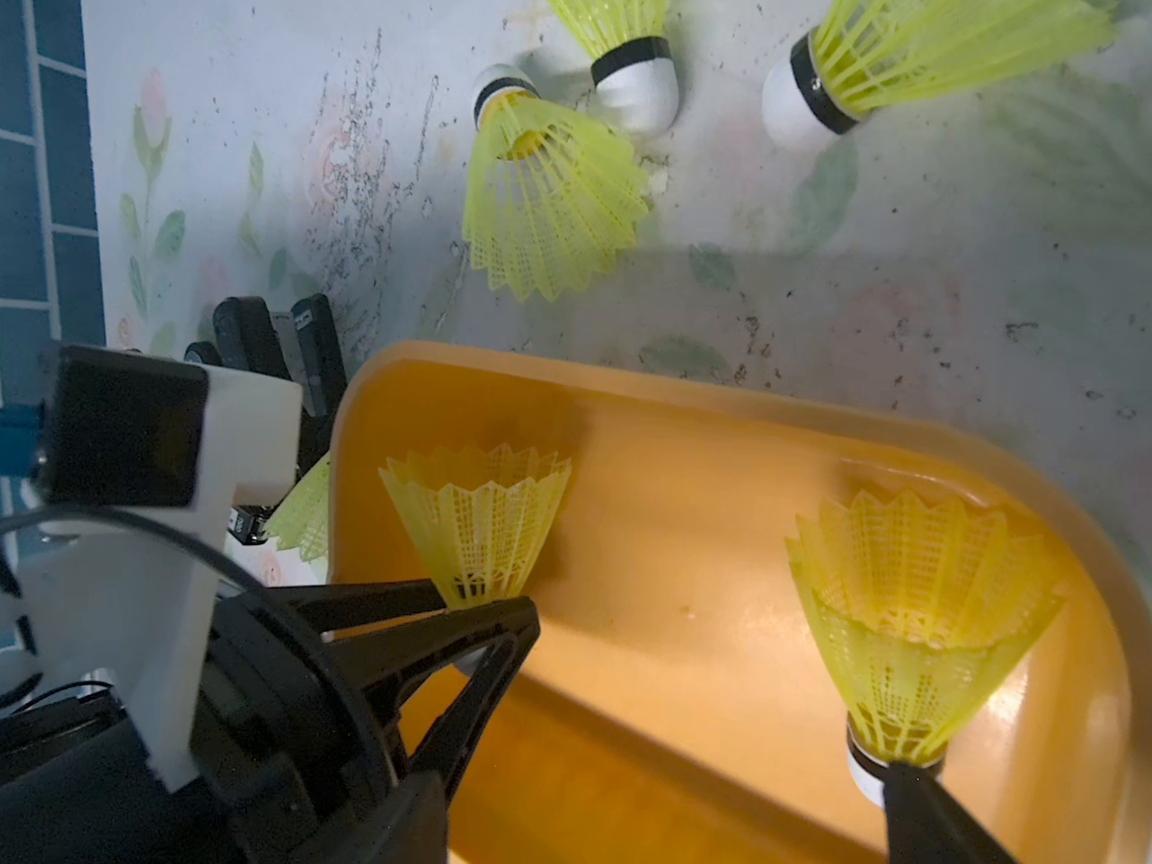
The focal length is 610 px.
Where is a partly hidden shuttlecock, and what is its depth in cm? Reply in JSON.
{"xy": [558, 203], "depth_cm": 20.7}
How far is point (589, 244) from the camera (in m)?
0.221
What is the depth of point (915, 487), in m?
0.179
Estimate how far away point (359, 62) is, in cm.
29.5
